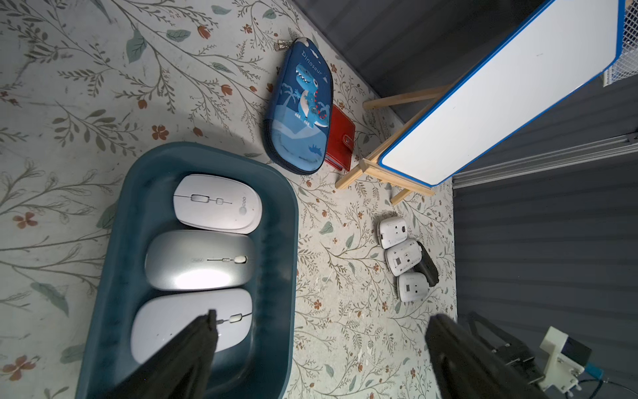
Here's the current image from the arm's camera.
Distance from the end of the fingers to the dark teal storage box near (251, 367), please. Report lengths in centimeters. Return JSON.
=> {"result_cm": 23.6}
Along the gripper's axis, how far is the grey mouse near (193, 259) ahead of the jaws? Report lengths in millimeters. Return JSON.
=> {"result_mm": 113}
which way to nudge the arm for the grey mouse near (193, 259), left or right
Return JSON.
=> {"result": "left"}
